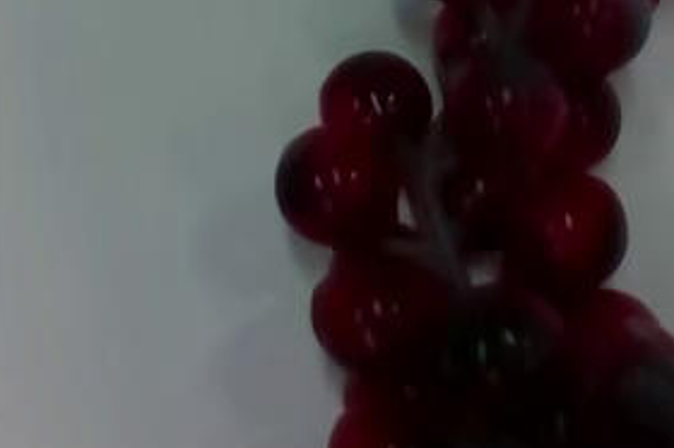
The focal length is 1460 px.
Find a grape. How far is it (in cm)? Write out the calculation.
Position in the image: (335, 189)
Opposite edges: (325, 241), (351, 138)
Apparent size = √((351 - 325)² + (241 - 138)²) = 106 px
Real size ≈ 1.5 cm
Depth = focal length · real size / apparent size = 1460 · 1.5 / 106 = 20.7 cm
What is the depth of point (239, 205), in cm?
22.6
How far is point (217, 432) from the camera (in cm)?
21.7
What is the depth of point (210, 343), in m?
0.22
